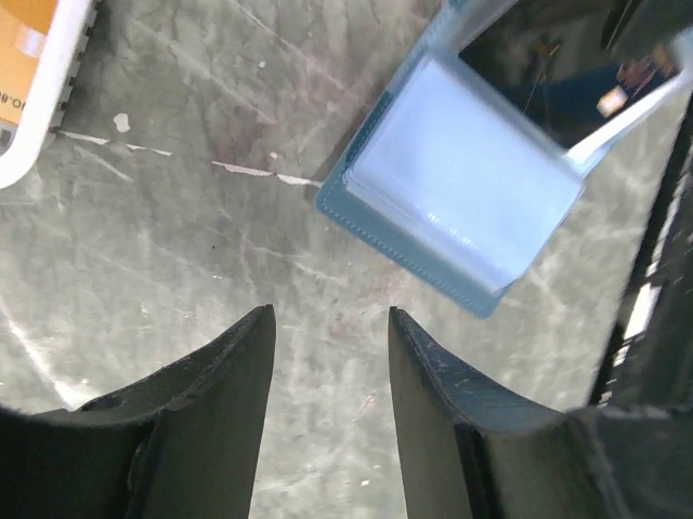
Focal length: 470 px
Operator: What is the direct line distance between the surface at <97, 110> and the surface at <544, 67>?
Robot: around 18.0 cm
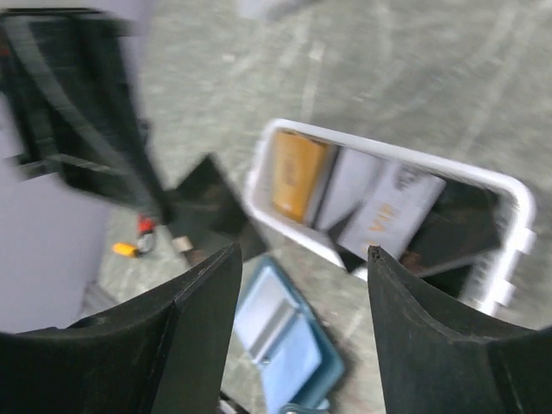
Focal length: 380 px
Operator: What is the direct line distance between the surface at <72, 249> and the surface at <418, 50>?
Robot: around 75.7 cm
